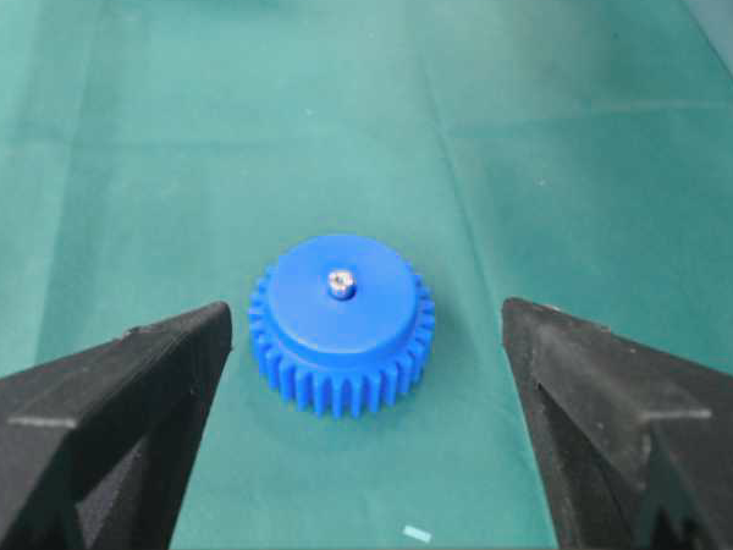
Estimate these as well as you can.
The distance between the camera and the surface at (396, 224) comes out to 46 cm.
Of the hub near (342, 281) and the surface at (255, 243), the shallower in depth is the hub near (342, 281).
The surface at (16, 273) is at a depth of 43 cm.
The image puts the surface at (340, 9) at a depth of 59 cm.
Measured from the camera, the closer of the surface at (684, 70) and the surface at (241, 419) is the surface at (241, 419).
